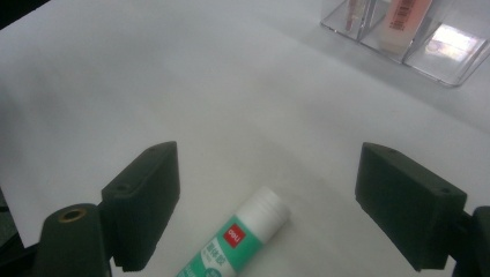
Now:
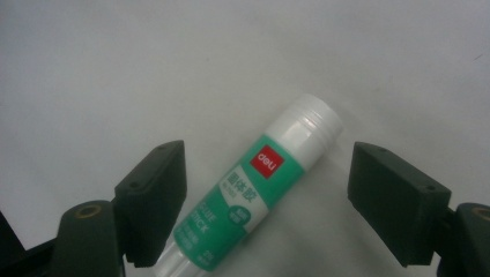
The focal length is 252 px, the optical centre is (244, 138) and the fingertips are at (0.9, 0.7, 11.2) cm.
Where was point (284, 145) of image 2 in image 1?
[246, 224]
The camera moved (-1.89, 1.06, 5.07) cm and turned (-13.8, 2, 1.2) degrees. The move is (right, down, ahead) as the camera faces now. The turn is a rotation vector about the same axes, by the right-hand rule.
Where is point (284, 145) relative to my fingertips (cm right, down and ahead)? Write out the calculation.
In image 1: (246, 224)
Lens distortion: small
Corrected for the turn = (246, 224) rotated by (13.8, -2, -1.2) degrees = (238, 160)
Disparity in x = 238 - 284 = -46 px
Pixels from centre = 238 - 244 = -6 px
Depth = (focal length * move right - pixels from centre * move ahead) / disparity = (252 * (-1.89) - (-6) * 5.07) / (-46) = (-476.28 - (-30.42)) / (-46) = -445.86 / (-46) = 9.7 cm
Right of the camera = (x - centre x) * depth / focal length = (284 - 244) * 9.7 / 252 = 1.5 cm
Down from the camera = (y - centre y) * depth / focal length = (145 - 138) * 9.7 / 252 = 0.3 cm
Offset = (right, down, depth) - fingertips = (1.5, 0.3, 9.7) - (0.9, 0.7, 11.2) = (0.6, -0.4, -1.5) cm
Between the fingers? yes
